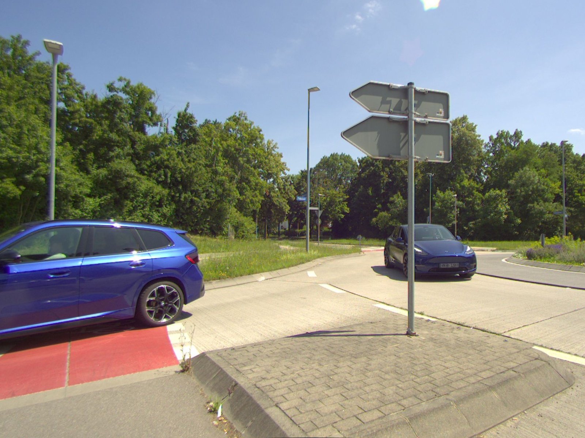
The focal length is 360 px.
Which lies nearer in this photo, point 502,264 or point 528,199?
point 502,264

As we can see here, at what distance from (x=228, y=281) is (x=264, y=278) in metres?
1.19

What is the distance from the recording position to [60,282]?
477 centimetres

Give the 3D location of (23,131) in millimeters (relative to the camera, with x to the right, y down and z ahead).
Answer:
(-11448, -3591, 16082)

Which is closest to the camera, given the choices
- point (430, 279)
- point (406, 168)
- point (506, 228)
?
point (406, 168)

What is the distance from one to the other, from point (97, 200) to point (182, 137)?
350 inches

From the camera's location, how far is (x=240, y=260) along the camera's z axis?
42.7 feet

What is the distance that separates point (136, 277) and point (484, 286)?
7.42m

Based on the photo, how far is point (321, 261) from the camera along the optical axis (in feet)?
50.0

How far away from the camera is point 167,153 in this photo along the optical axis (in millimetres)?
24446

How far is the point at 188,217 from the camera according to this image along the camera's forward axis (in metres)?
26.0

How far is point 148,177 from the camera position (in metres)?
23.0

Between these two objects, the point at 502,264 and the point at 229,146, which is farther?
the point at 229,146

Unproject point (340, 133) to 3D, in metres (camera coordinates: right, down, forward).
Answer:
(0.57, -0.97, 4.25)

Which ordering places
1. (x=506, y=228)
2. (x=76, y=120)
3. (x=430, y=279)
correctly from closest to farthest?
(x=430, y=279), (x=76, y=120), (x=506, y=228)

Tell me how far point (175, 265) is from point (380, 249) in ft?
31.9

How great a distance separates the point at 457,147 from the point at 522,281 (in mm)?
48706

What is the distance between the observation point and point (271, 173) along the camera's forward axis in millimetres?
50212

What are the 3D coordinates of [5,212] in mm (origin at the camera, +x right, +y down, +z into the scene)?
(-12252, -256, 16154)

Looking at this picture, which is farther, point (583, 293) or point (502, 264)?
point (502, 264)

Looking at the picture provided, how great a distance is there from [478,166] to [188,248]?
57.5m

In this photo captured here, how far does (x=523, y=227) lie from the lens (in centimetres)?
5108

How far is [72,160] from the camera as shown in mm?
20453
